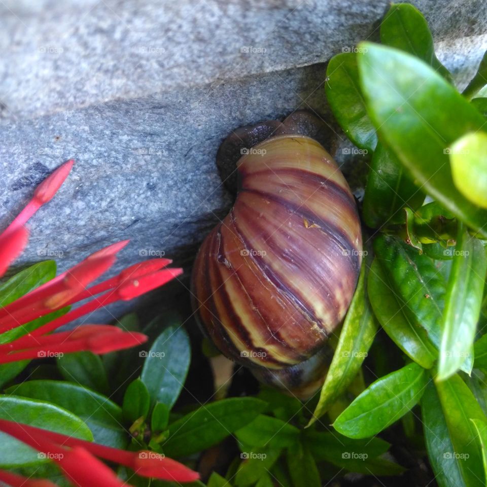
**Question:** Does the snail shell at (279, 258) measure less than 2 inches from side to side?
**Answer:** yes

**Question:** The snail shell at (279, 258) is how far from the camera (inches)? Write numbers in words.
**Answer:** six inches

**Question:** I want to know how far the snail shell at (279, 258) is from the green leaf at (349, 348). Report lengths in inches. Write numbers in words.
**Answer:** one inch

